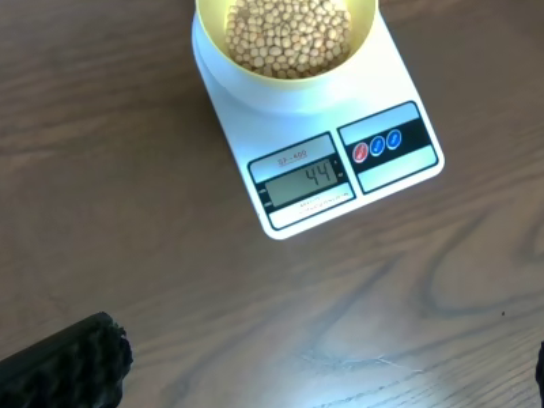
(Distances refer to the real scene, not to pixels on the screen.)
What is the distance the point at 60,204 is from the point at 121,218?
4.6 centimetres

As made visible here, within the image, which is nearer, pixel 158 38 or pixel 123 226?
pixel 123 226

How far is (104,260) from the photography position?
346 mm

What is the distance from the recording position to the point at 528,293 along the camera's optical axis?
328mm

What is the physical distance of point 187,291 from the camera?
340 mm

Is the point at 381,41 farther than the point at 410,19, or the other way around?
the point at 410,19

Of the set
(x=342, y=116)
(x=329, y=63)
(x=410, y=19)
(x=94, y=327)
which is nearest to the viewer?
(x=94, y=327)

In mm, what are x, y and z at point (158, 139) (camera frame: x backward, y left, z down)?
(-358, 86, -51)

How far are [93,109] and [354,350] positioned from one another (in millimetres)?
273

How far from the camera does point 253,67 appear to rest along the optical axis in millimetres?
312

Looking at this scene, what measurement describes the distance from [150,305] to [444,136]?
10.38 inches

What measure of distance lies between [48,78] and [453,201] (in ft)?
1.100

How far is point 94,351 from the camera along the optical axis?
0.309ft

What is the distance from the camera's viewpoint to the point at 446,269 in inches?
13.13

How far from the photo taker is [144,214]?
1.148 feet

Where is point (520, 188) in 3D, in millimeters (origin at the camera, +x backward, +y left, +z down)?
(-341, -206, -13)

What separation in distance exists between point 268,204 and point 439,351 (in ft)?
0.562

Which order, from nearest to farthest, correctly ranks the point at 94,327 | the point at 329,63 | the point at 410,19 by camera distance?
1. the point at 94,327
2. the point at 329,63
3. the point at 410,19

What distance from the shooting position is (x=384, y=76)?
33.5cm

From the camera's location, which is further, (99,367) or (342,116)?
(342,116)

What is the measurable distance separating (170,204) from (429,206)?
20.1 cm

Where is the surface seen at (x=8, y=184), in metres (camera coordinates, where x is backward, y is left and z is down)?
(-0.357, 0.192, -0.015)

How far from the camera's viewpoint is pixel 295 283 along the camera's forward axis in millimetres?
337
